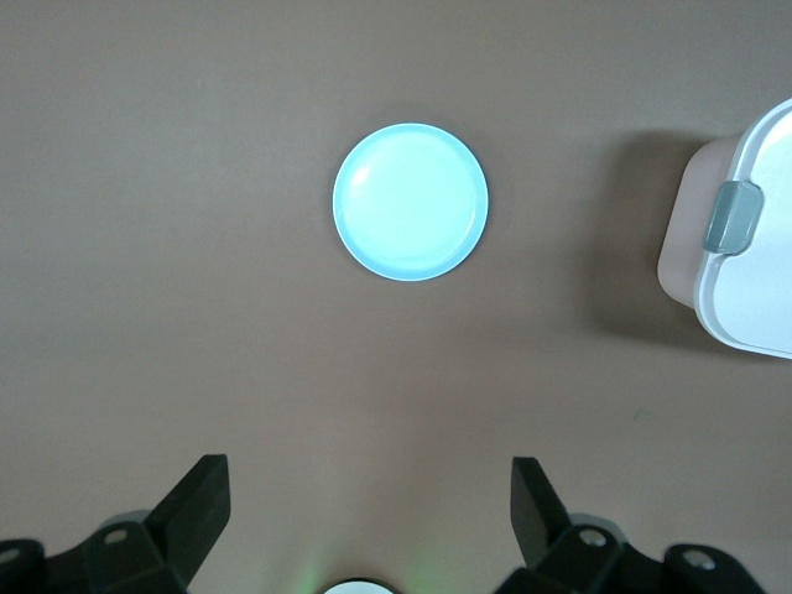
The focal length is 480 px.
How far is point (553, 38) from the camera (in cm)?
54.7
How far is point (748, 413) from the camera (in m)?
0.64
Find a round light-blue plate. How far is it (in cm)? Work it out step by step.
Pixel: (411, 201)
Endpoints: (410, 124), (410, 280)
Size in pixels = 280 − 124 = 156 px
True size ≈ 18.4 cm
Depth = focal length × true size / size in pixels = 480 × 18.4 / 156 = 56.6 cm
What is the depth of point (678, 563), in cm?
9.5
